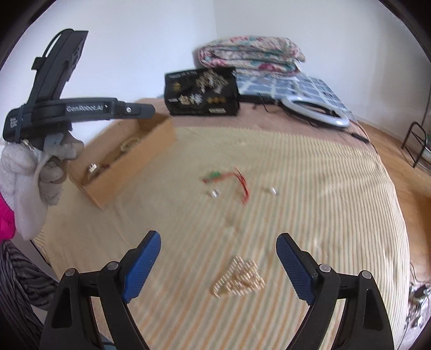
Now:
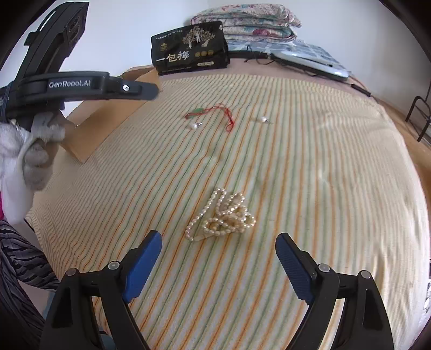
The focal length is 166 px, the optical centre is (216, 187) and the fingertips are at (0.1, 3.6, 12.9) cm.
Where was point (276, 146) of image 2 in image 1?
[282, 218]
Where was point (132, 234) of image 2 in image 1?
[166, 290]
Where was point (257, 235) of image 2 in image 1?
[265, 292]
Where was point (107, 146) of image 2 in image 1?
[127, 197]
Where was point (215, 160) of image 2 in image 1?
[233, 231]
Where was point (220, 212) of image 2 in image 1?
[238, 276]
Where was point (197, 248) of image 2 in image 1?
[221, 303]
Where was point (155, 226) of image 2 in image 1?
[187, 285]
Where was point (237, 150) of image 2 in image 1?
[251, 222]
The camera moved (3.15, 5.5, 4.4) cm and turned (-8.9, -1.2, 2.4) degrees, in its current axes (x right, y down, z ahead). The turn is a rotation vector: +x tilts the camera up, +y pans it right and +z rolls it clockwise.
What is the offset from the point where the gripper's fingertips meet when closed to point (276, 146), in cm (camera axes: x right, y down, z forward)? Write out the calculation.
In image 1: (282, 218)
Lens distortion: too large to triangulate
Depth ≈ 18.3 cm
Right of the camera ≈ 7.1 cm
Down from the camera ≈ -4.8 cm
Offset = (right, down, depth) - fingertips = (7.1, -4.8, 18.3) - (0.1, 3.6, 12.9) = (7.0, -8.4, 5.4) cm
Between the fingers? no
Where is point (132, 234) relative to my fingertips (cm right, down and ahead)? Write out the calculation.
In image 1: (166, 290)
Lens distortion: significant, but it mostly cancels in the depth
Without the rotation = (166, 290) rotated by (8.9, 1.2, -2.4) degrees = (177, 258)
Shift in x = 177 - 132 = 45 px
Pixels from centre = 177 - 216 = -39 px
Depth = (focal length * move right - pixels from centre * move ahead) / shift = (166 * 3.15 - (-39) * 4.4) / 45 = (522.9 - (-171.6)) / 45 = 694.5 / 45 = 15.4 cm
Right of the camera ≈ -8.8 cm
Down from the camera ≈ 5.0 cm
Offset = (right, down, depth) - fingertips = (-8.8, 5.0, 15.4) - (0.1, 3.6, 12.9) = (-8.9, 1.4, 2.5) cm
Between the fingers? no
